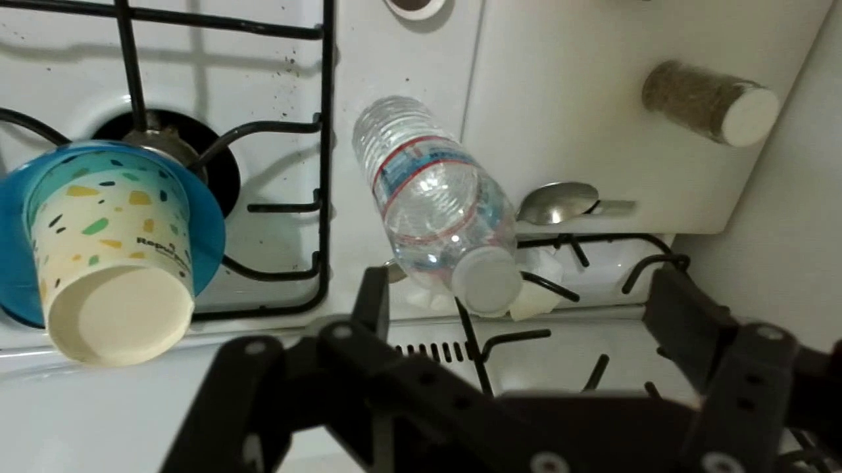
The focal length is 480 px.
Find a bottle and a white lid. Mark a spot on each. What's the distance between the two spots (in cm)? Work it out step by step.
Bottle: pixel (445, 207), depth ≈ 21.1 cm
White lid: pixel (487, 281), depth ≈ 19.9 cm
Difference in the image plane ≈ 3.5 cm
Depth difference = 21.1 - 19.9 = 1.2 cm
Total distance = √(difference in the image plane² + depth difference²) = √(3.5² + 1.2²) = 3.7 cm
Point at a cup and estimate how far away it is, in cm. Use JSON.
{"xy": [106, 212], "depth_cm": 23.6}
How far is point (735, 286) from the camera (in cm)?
48.0
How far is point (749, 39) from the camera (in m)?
0.386
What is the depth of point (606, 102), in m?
0.386
